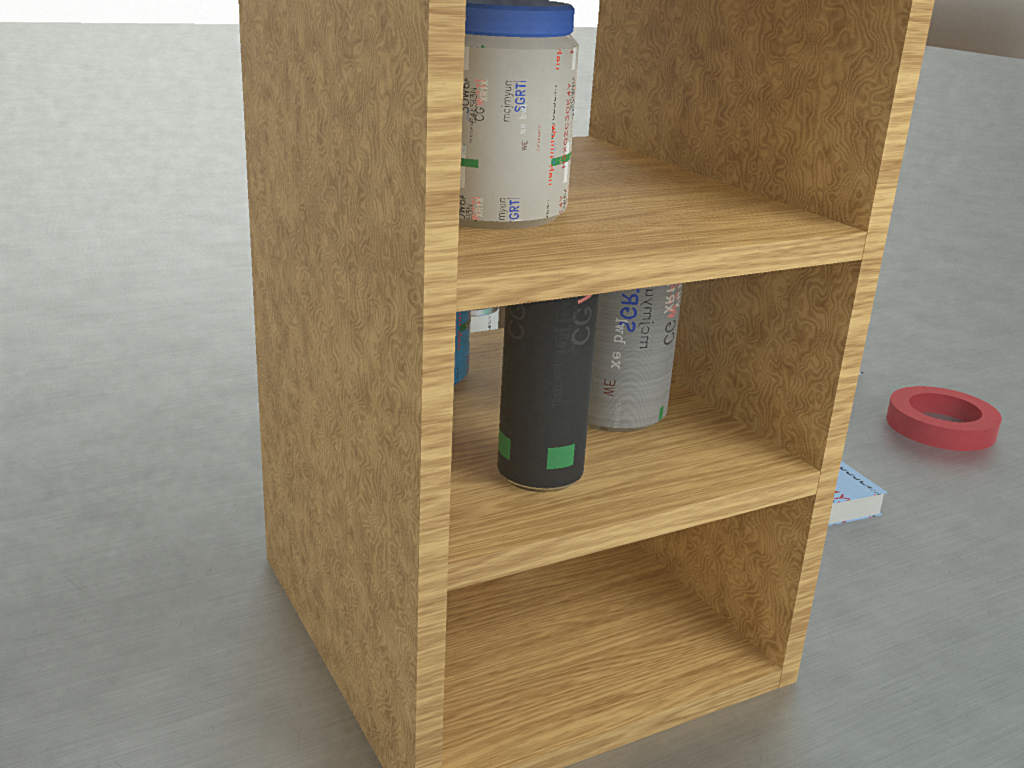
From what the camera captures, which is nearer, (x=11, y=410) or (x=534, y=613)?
(x=534, y=613)

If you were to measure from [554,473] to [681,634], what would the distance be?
217mm

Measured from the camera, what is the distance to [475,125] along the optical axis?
1.734 ft

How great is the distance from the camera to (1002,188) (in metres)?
2.357

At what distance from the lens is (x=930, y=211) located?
6.911ft

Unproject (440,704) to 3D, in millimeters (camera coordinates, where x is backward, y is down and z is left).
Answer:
(-572, 178, 40)

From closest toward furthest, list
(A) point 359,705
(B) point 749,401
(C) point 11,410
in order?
(A) point 359,705 < (B) point 749,401 < (C) point 11,410

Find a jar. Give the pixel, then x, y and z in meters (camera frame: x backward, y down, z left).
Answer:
[517,112], at (-0.527, -0.139, -0.003)

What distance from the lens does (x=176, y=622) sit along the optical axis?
757 mm

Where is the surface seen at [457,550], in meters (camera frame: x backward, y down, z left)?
(-0.550, 0.089, 0.029)

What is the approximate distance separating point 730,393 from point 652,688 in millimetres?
209

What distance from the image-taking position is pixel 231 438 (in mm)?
1029

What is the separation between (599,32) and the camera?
2.616 feet

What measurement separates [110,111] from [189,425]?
192.2cm

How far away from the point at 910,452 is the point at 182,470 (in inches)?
28.92

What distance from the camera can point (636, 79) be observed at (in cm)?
76.5

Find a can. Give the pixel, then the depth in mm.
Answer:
(546, 391), 581 mm

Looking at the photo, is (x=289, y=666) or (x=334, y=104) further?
(x=289, y=666)

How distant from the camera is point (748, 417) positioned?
709 mm
